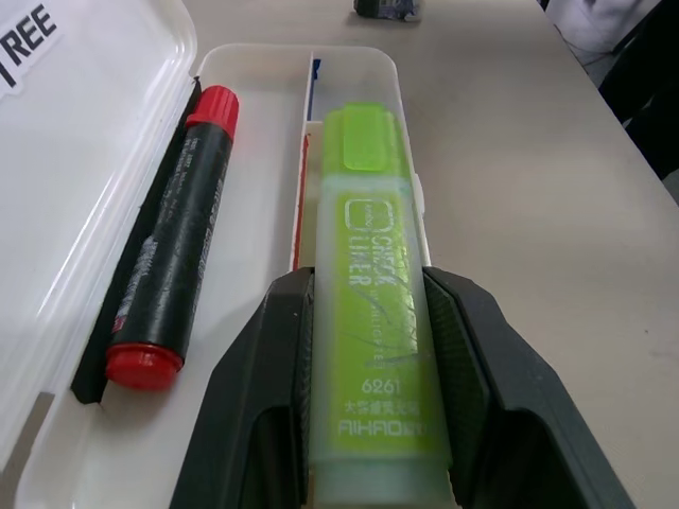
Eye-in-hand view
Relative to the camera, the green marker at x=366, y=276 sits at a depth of 9.0 centimeters.
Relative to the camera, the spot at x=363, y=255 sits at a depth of 9.4 centimeters.
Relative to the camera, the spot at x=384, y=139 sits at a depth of 12.1 centimeters.
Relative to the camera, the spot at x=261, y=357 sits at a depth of 6.6 centimeters.
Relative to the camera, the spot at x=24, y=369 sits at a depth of 8.0 centimeters.
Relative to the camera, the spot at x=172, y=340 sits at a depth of 9.7 centimeters.
